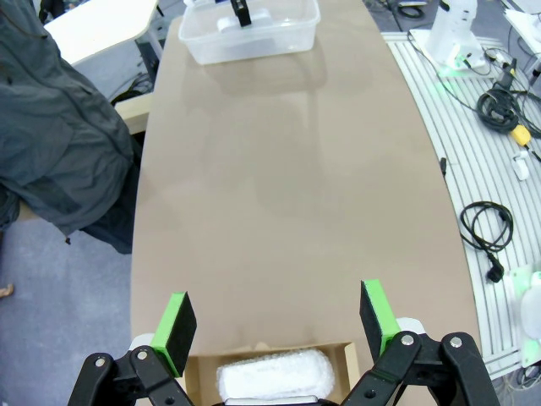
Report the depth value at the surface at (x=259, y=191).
About 55.3 cm.
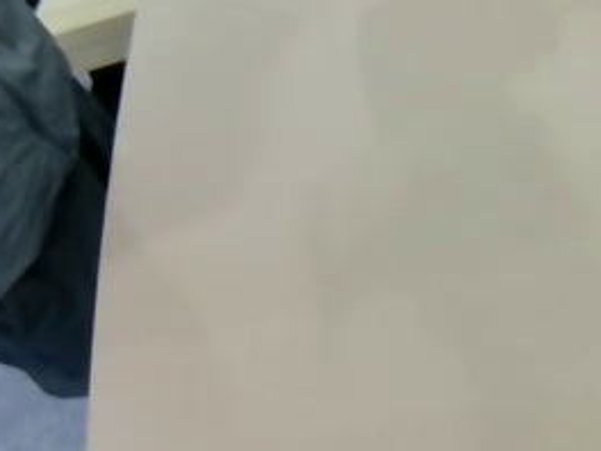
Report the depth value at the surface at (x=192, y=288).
About 58.0 cm.
